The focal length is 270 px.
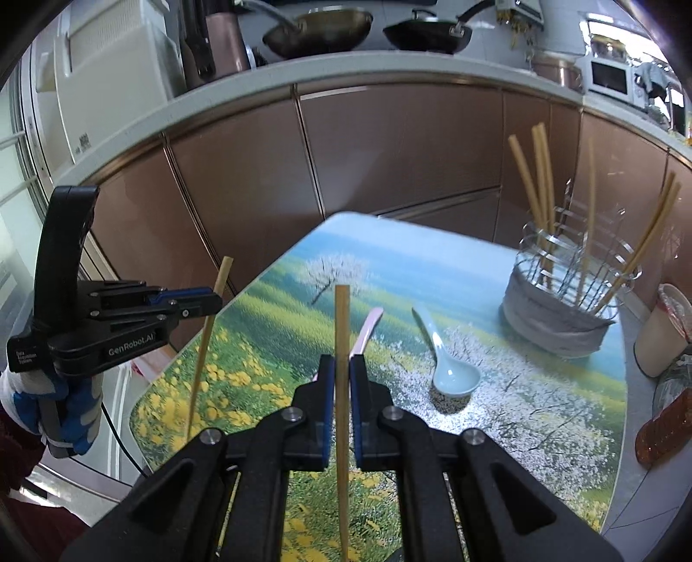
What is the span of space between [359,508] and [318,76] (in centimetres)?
62.5

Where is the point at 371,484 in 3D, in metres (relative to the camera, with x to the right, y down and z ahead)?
(0.026, 0.175, 0.193)

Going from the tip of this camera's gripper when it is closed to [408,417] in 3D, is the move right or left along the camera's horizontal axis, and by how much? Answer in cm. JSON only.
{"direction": "right", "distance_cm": 2.0}

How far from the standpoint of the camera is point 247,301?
40.4 cm

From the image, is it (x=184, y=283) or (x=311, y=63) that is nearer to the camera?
(x=311, y=63)

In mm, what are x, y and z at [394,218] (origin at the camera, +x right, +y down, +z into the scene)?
(128, -179, 628)

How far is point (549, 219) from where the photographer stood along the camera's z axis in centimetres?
21.5

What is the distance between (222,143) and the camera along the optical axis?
1.319ft

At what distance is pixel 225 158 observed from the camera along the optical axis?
1.388 ft

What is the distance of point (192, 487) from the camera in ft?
0.15

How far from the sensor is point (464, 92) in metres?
0.46

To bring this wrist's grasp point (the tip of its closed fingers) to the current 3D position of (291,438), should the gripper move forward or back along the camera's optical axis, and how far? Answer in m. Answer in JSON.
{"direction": "back", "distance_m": 0.057}

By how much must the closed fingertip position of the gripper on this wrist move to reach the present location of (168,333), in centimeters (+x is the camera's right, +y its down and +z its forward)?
(-11.0, -1.0, 1.0)

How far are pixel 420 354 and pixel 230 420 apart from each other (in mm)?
232

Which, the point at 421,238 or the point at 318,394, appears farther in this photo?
the point at 421,238

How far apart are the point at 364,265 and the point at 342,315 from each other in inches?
11.98

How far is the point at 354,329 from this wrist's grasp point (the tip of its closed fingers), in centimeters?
20.4

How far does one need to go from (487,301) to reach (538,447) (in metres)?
0.21

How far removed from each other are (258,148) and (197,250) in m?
0.25

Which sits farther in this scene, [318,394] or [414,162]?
[414,162]

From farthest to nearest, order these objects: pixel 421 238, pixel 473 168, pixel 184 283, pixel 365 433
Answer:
pixel 473 168 > pixel 184 283 > pixel 421 238 > pixel 365 433

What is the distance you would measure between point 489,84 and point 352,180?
1.566 feet

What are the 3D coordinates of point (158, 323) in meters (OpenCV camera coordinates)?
(-0.112, 0.020, 0.133)

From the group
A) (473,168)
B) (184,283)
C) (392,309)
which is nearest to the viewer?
(392,309)

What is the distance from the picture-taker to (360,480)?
19.7cm

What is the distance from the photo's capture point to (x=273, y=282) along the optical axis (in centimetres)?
42.9

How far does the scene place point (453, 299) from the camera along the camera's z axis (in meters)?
0.34
